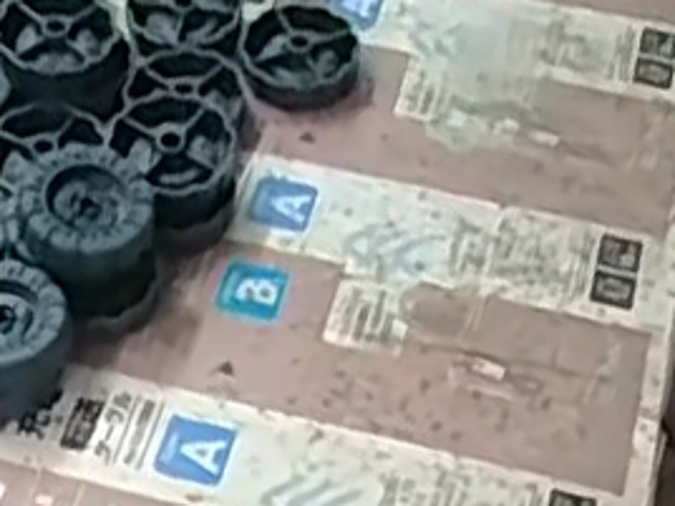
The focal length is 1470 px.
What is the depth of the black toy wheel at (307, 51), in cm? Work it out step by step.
Endpoints: (238, 58), (360, 58)
Real size ≈ 4.0 cm
Size in the image = 360 - 238 = 122 px
Distance = focal length · real size / size in the image = 1470 · 4.0 / 122 = 48.2 cm
